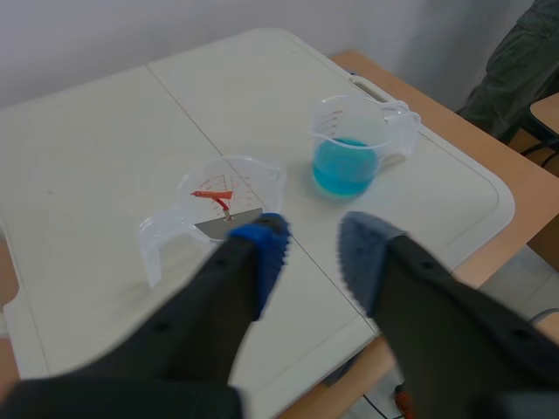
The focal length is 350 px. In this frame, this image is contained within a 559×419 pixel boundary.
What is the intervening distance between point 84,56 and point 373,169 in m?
0.59

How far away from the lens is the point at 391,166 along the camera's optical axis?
0.45m

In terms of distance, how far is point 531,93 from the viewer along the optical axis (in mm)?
1070

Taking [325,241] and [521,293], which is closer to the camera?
[325,241]

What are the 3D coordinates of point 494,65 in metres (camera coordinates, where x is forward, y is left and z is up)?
(1.138, -0.711, 0.505)

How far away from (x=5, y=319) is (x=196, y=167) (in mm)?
244

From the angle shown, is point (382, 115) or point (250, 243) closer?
point (250, 243)

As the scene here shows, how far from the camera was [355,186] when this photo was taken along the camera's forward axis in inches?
15.75

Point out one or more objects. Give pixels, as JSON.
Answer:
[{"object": "beaker", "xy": [345, 166]}]

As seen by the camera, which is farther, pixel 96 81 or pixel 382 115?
pixel 96 81

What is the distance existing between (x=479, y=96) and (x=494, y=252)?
80.1 cm

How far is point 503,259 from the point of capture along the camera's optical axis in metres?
0.63

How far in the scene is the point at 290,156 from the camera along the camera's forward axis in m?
0.45

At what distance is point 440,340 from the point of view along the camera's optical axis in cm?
8.9

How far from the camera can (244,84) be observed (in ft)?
1.78

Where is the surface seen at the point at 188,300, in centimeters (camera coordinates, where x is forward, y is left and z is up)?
(8.6, 2.4, -2.1)

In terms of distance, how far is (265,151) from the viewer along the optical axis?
17.85 inches

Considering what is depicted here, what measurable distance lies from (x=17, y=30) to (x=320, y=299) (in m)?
0.65
